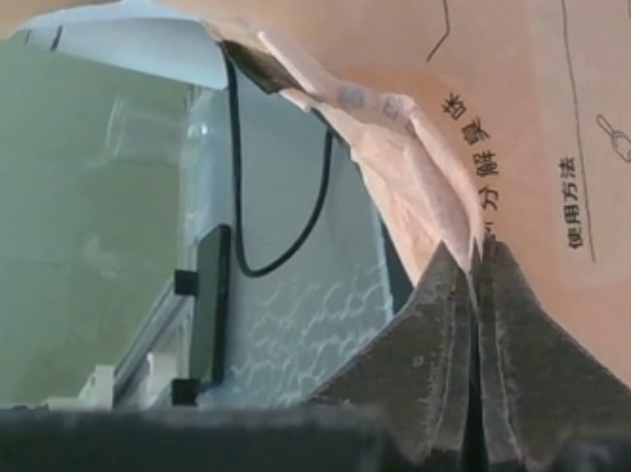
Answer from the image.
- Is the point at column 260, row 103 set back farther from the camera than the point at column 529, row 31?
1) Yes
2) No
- 1
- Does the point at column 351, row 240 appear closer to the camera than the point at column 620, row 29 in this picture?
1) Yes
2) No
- 2
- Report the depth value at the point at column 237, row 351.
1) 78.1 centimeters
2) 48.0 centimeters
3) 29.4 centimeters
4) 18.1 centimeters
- 1
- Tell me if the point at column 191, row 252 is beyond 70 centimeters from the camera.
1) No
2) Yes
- 2
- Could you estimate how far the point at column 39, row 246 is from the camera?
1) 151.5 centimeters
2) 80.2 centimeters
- 1
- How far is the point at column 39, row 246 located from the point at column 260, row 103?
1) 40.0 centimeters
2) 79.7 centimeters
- 2
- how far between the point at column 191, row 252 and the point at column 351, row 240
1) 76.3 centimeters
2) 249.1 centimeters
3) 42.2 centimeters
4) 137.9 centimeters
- 3
